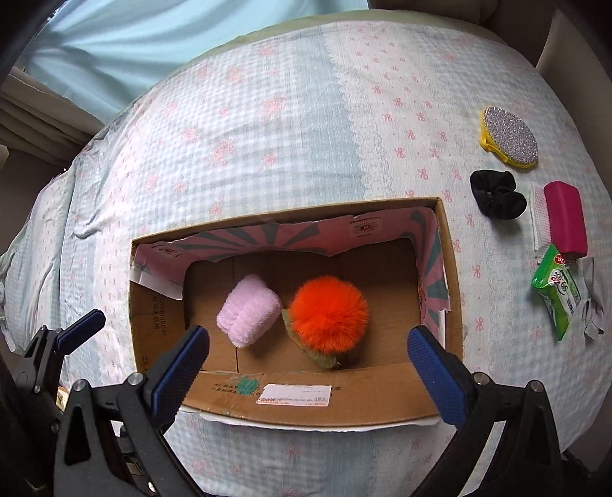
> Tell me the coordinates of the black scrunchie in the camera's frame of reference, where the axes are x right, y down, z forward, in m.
(0.210, -0.068, 0.188)
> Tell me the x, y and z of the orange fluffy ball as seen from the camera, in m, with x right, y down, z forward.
(0.018, 0.042, 0.197)
